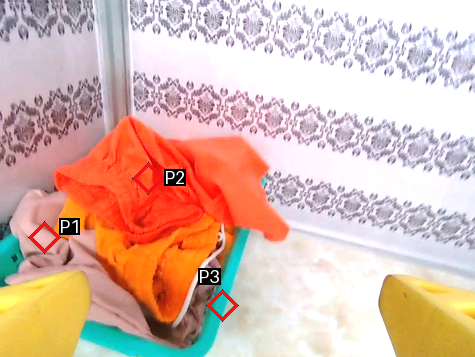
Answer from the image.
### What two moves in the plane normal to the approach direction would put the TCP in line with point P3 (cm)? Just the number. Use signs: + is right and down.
-1.3, +17.8

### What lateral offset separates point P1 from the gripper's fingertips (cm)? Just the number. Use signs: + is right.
-22.2

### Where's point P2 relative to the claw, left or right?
left

